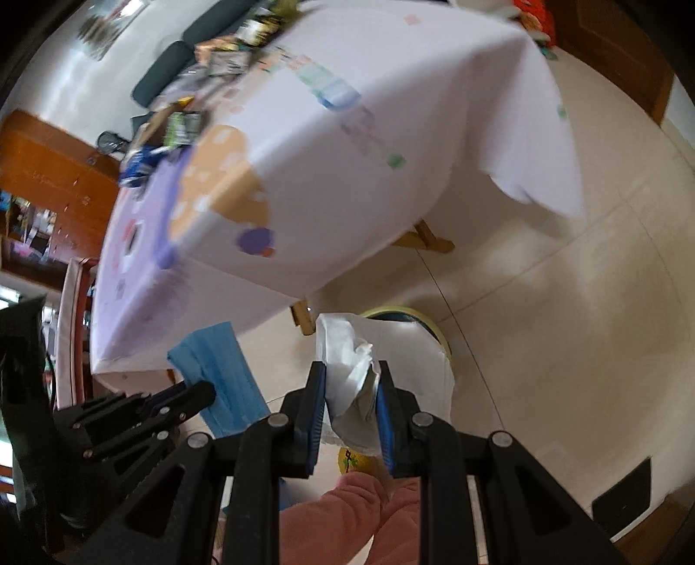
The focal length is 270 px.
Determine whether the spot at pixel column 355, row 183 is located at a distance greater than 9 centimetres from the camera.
Yes.

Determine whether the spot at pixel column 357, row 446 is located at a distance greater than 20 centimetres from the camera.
No.

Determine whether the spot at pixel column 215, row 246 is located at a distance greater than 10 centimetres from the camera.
Yes.

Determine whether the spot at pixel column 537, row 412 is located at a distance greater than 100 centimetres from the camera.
No.

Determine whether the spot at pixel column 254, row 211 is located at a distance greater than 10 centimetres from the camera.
Yes.

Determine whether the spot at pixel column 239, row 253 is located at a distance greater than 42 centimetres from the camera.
No.

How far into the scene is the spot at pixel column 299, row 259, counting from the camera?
23.1 centimetres.

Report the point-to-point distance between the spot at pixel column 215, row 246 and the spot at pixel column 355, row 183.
11.1 centimetres.

